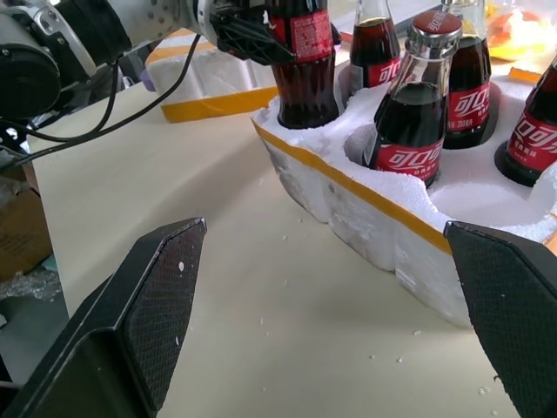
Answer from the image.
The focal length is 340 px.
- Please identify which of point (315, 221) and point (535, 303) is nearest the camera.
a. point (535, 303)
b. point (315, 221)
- a.
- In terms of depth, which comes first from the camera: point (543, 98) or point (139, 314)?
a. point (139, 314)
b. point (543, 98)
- a.
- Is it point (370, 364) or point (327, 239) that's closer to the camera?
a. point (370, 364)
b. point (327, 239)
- a.
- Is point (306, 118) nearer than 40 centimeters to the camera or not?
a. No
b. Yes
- b.
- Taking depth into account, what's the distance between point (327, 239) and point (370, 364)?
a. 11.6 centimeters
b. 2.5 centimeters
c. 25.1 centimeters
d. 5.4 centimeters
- a.
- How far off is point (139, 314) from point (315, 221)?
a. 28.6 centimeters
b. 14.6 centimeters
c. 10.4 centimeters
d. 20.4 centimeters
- a.
